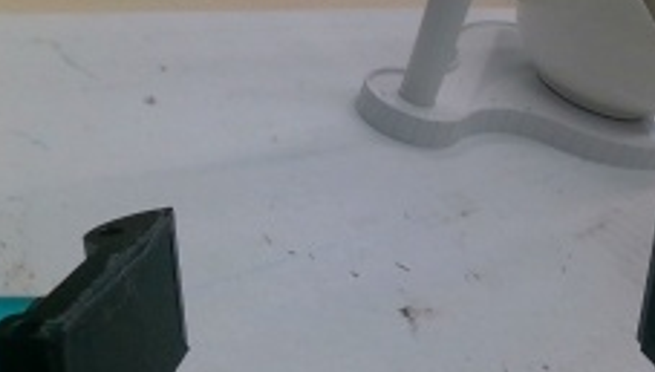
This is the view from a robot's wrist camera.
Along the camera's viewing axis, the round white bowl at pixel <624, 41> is thirty-three centimetres out.
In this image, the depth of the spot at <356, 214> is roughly twenty-six centimetres.
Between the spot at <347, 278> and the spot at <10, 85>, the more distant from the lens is the spot at <10, 85>.
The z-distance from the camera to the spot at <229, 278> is twenty-one centimetres.
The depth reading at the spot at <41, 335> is seven centimetres.
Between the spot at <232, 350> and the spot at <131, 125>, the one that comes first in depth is the spot at <232, 350>.
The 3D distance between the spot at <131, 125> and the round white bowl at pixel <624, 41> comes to twenty-five centimetres.
